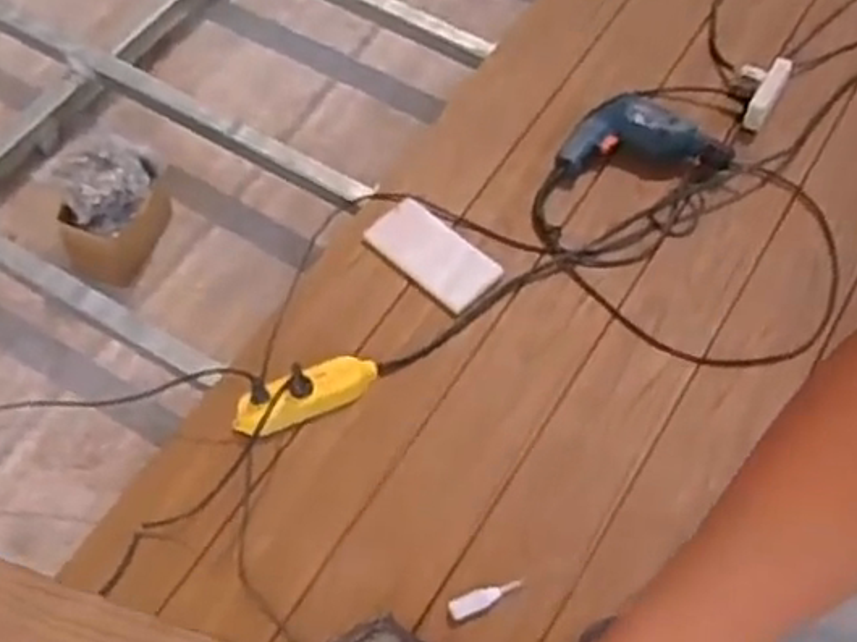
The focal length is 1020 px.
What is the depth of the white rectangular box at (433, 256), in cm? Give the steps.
Opposite edges: (381, 213), (482, 295)
Real span ≈ 19.5 cm
Span in the image = √((482 - 381)² + (295 - 213)²) = 130 px
Distance = focal length × real span / span in the image = 1020 × 19.5 / 130 = 153.0 cm
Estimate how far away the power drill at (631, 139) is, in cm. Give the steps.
Opposite edges: (552, 163), (733, 154)
Real span ≈ 28.8 cm
Span in the image = √((733 - 552)² + (163 - 154)²) = 181 px
Distance = focal length × real span / span in the image = 1020 × 28.8 / 181 = 162.3 cm
